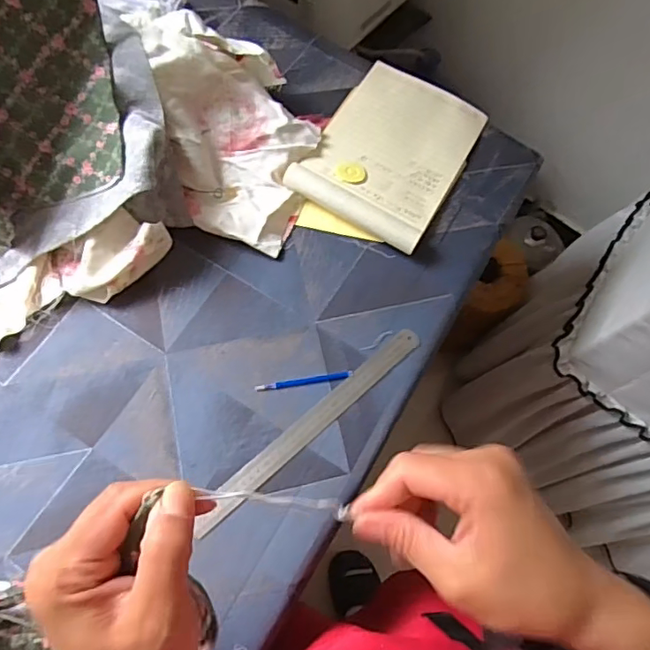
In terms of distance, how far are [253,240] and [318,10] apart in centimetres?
71.9

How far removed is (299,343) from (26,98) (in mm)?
402

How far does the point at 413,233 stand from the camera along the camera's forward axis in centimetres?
65.5

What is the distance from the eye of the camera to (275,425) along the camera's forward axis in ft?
1.957

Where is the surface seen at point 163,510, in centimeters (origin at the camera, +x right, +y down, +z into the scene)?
(-7.0, 8.0, 23.3)

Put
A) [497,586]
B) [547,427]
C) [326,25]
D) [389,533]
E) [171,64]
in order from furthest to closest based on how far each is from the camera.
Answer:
[326,25]
[547,427]
[171,64]
[389,533]
[497,586]

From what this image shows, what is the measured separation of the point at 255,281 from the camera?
0.655 metres

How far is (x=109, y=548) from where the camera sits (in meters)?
0.232

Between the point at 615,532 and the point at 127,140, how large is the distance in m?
1.191

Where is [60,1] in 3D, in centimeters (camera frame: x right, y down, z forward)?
(-28.5, -34.8, 58.0)

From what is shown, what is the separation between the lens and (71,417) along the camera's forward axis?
576 mm

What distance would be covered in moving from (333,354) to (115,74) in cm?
40.7

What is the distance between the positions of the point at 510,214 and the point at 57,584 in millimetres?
678

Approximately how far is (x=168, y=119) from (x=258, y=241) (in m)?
0.178

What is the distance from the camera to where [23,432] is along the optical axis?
56.8 cm

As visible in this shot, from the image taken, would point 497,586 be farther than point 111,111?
No

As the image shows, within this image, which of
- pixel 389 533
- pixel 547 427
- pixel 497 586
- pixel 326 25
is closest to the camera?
pixel 497 586

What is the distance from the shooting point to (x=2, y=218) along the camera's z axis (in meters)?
0.575

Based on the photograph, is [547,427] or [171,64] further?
[547,427]

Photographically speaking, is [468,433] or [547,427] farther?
[468,433]

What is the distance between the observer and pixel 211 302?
639 millimetres

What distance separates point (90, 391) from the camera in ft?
1.938

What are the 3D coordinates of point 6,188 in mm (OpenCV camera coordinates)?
(-353, -151, 596)
